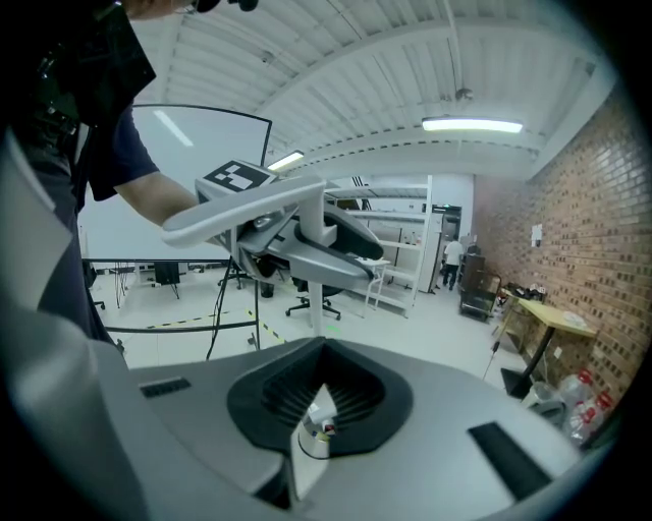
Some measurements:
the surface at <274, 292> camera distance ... 2.445 meters.
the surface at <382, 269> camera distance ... 2.133 meters.
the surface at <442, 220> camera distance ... 2.796 meters.
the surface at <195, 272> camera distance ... 2.682 meters.
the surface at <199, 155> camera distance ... 0.597 meters.
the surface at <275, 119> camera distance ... 1.999 meters.
